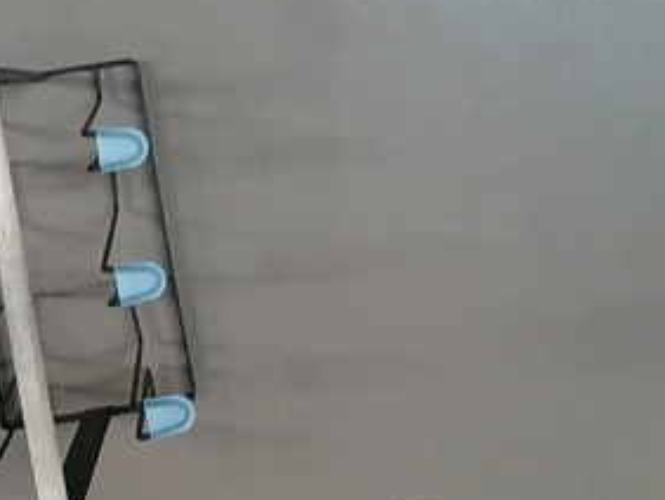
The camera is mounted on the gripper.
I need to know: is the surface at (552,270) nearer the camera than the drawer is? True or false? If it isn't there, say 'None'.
None
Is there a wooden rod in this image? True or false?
True.
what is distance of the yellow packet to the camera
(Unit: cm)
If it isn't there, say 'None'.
None
